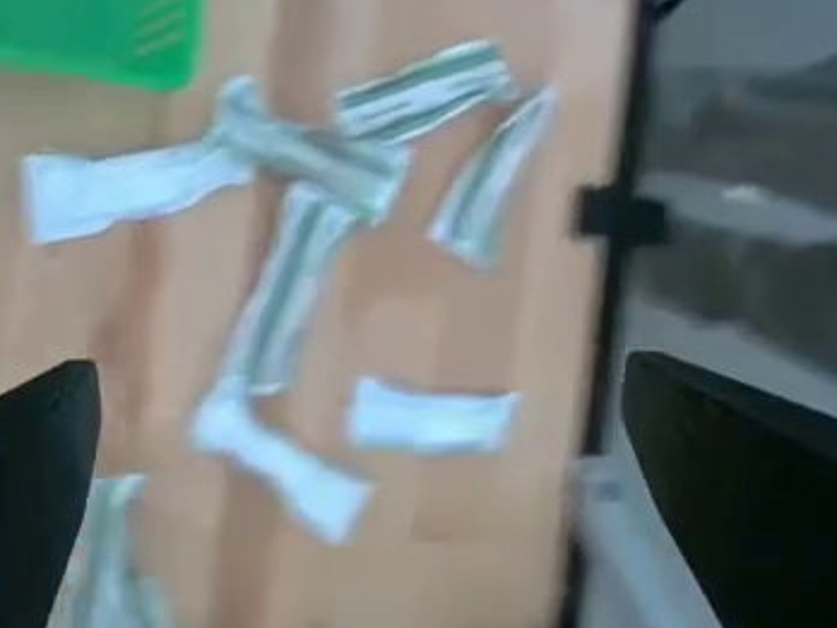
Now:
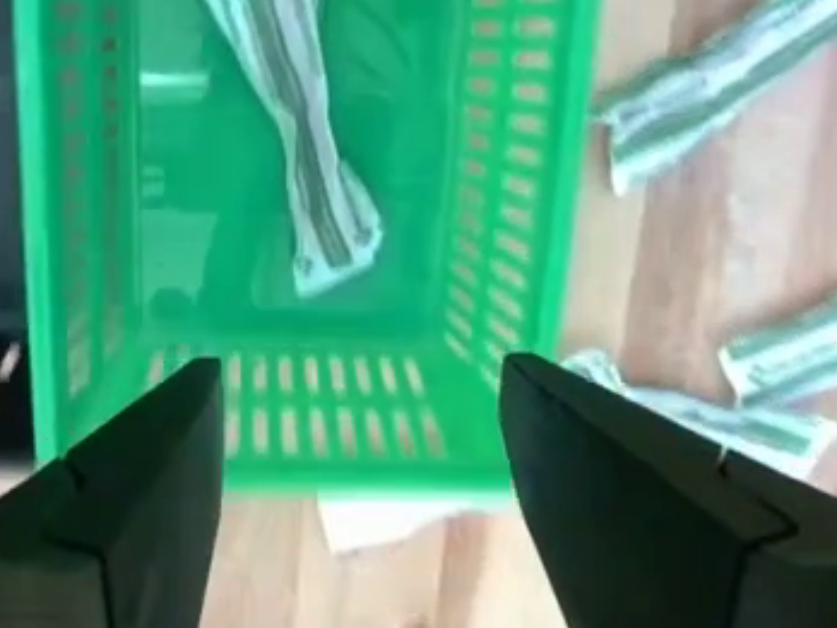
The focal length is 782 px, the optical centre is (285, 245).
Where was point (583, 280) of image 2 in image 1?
[237, 31]
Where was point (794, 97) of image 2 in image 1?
out of view
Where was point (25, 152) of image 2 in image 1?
out of view
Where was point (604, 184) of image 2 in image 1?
out of view
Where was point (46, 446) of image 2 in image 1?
out of view
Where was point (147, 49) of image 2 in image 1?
out of view
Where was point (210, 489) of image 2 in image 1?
on the gripper
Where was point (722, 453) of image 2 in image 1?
on the gripper
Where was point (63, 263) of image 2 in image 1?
out of view
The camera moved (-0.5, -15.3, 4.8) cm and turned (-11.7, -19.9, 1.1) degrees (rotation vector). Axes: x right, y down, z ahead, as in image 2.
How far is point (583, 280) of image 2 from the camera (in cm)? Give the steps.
In image 1: (237, 31)
Lens distortion: small
With the camera's turn undone = (237, 31) rotated by (11.7, 19.9, -1.1) degrees = (517, -170)
Disparity in y = -170 - 280 = -450 px
Pixels from centre = -170 - 245 = -415 px
Depth = (focal length × move down - pixels from centre × move ahead) / disparity = (782 × (-15.3) - (-415) × 4.8) / (-450) = (-11964.6 - (-1992)) / (-450) = -9972.6 / (-450) = 22.2 cm
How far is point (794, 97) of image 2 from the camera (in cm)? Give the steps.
In image 1: out of view, so can't triangulate
Depth ≈ 21.1 cm
